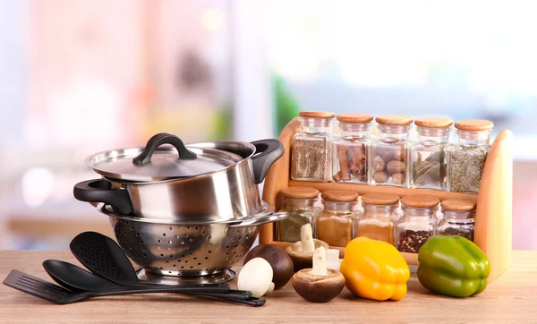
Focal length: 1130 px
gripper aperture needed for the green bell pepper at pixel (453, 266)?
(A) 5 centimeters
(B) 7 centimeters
B
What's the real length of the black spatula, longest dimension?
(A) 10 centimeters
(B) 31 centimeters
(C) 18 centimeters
B
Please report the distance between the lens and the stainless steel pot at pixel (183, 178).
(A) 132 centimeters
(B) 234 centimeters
A
